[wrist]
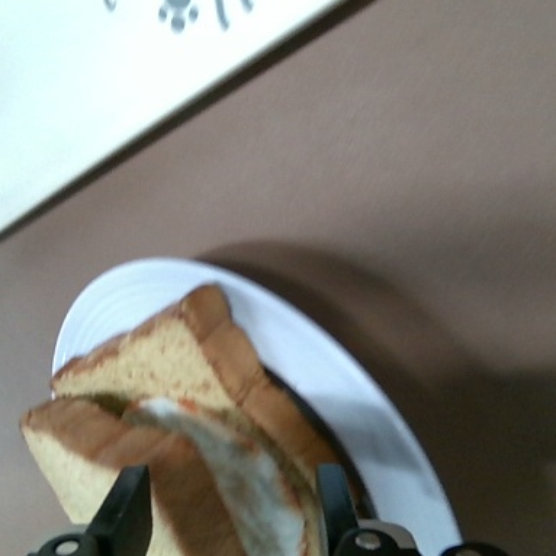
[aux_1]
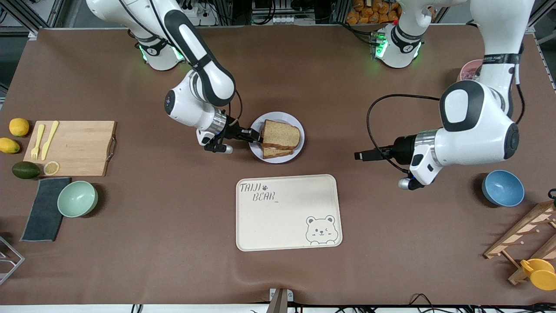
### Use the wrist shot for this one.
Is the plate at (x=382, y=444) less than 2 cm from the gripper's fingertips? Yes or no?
no

